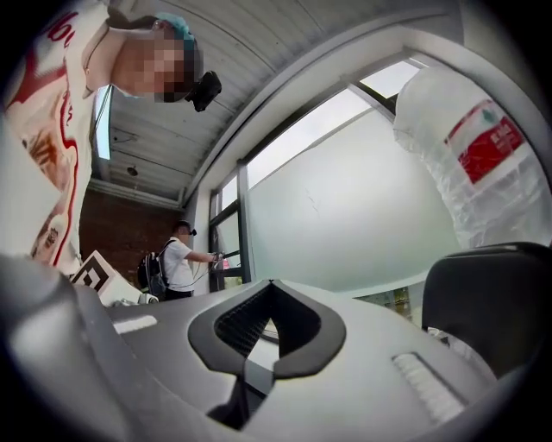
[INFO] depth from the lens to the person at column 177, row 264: 97.3 cm
